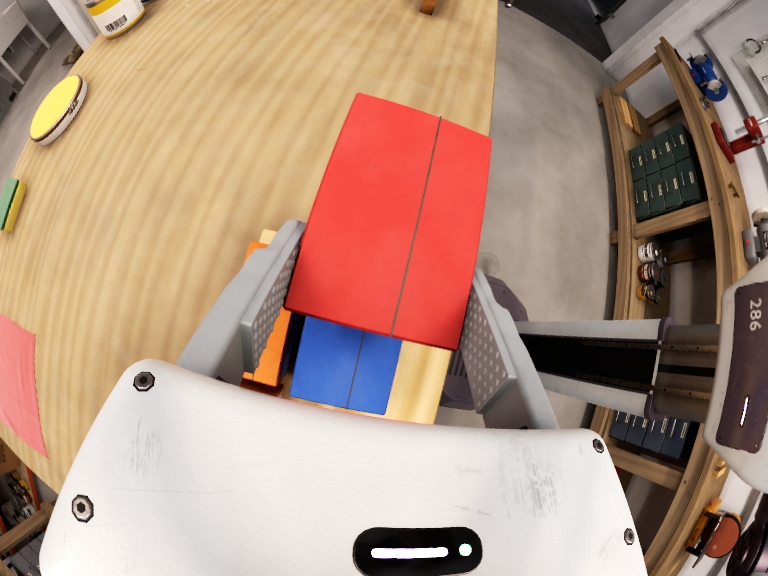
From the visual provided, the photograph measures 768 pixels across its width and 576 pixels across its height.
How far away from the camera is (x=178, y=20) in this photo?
306 mm

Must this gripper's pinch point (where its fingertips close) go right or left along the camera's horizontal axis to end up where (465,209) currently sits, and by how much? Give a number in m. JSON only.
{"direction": "right", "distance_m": 0.037}

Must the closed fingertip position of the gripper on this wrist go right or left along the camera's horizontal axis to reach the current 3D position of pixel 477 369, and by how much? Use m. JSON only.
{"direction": "right", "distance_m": 0.035}

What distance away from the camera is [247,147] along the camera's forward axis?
1.029 ft

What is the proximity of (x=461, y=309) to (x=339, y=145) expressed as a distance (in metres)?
0.089

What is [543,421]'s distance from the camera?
2.74 inches

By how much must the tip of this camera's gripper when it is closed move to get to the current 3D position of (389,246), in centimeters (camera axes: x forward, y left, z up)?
(-2.6, -0.3, 0.2)

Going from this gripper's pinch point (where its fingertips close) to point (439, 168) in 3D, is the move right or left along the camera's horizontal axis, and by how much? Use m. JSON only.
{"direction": "right", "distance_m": 0.026}

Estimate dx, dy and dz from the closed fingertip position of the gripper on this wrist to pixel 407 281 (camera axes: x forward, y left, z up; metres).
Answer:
(-0.026, -0.010, -0.012)

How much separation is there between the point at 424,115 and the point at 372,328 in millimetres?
105

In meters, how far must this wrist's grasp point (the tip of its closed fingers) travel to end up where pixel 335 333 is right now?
0.092

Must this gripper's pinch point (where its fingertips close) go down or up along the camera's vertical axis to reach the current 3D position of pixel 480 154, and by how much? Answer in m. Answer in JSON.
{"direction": "up", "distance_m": 0.051}

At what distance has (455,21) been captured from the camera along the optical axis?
39.9 centimetres

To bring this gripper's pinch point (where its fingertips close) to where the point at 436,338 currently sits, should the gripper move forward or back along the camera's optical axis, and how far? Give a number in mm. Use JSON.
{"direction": "back", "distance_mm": 27}

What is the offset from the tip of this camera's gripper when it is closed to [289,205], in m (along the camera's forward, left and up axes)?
(0.171, 0.106, 0.078)

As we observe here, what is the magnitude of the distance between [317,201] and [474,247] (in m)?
0.070

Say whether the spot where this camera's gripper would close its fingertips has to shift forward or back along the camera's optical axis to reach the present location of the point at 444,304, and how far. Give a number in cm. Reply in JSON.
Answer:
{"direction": "back", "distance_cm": 2.5}

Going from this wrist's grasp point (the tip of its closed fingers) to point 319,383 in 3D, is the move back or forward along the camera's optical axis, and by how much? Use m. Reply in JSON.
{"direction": "forward", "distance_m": 0.064}

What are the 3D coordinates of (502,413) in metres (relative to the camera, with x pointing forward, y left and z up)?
(0.085, -0.038, -0.040)

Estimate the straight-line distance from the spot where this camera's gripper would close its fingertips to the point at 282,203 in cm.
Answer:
22.0
